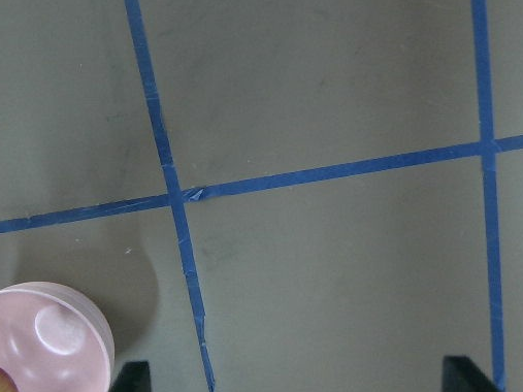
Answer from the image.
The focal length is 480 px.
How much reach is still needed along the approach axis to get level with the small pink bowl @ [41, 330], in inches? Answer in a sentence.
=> The remaining forward travel before the fingers are even with the small pink bowl @ [41, 330] is 8.9 in.
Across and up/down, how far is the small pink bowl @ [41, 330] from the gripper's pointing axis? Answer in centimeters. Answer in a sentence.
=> The alignment correction needed for the small pink bowl @ [41, 330] in the tool frame is 19.3 cm left and 7.7 cm down.
